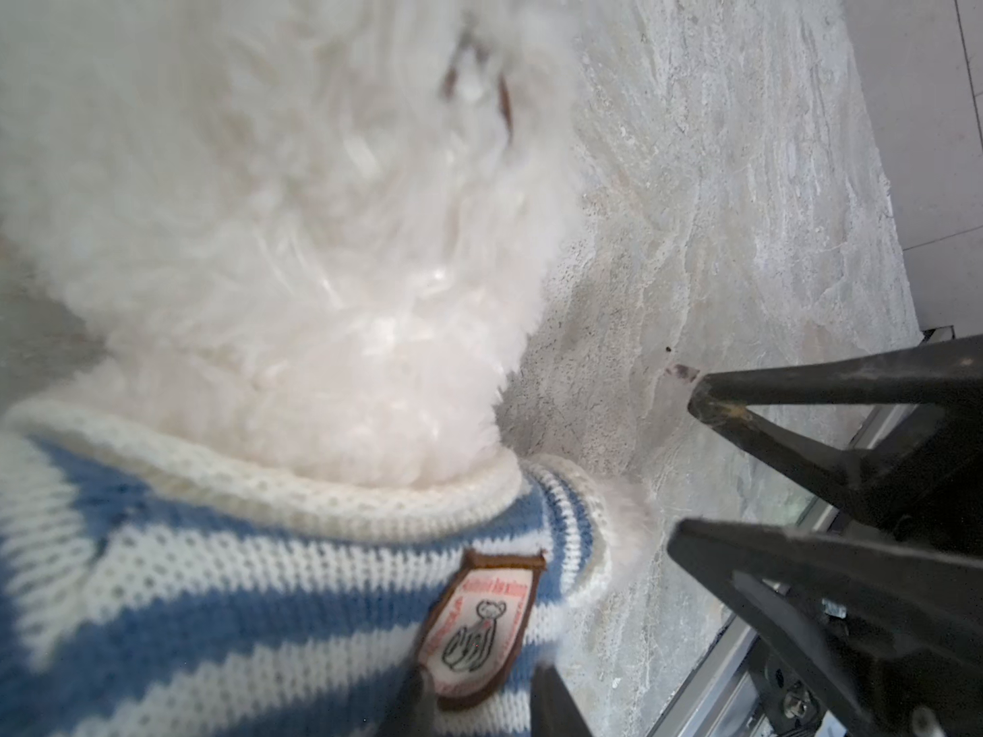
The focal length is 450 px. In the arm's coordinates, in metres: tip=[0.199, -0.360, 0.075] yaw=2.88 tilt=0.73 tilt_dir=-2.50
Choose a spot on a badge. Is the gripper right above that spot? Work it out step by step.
Badge: pixel (473, 635)
Where the gripper would land: (475, 691)
Offset right in the image: about -0.001 m
Offset up in the image: about 0.012 m
Image right, in the arm's axes = (cos(yaw), sin(yaw)) = (cos(2.88), sin(2.88)) = (-0.966, 0.259)
Image up, in the arm's axes = (-sin(yaw), cos(yaw)) = (-0.259, -0.966)
Move = offset right * image right + offset up * image up = -0.001 * (-0.966, 0.259) + 0.012 * (-0.259, -0.966) = (-0.002, -0.012) m
Target = tip + move = (0.199, -0.360) + (-0.002, -0.012) = (0.197, -0.372) m
Distance to move = sqrt((-0.002)^2 + (-0.012)^2) = 0.012 m
Lined up (within 0.02 m)? 0.012 < 0.02, so yes
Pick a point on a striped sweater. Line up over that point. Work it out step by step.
Striped sweater: pixel (141, 615)
Where the gripper would land: (475, 691)
Offset right in the image: about -0.056 m
Offset up in the image: about 0.026 m
Image right, in the arm's axes = (cos(yaw), sin(yaw)) = (cos(2.88), sin(2.88)) = (-0.966, 0.259)
Image up, in the arm's axes = (-sin(yaw), cos(yaw)) = (-0.259, -0.966)
Move = offset right * image right + offset up * image up = -0.056 * (-0.966, 0.259) + 0.026 * (-0.259, -0.966) = (0.047, -0.040) m
Target = tip + move = (0.199, -0.360) + (0.047, -0.040) = (0.246, -0.400) m
Distance to move = sqrt(0.047^2 + (-0.040)^2) = 0.062 m
Lined up before moving (within 0.02 m)? 0.062 >= 0.02, so no
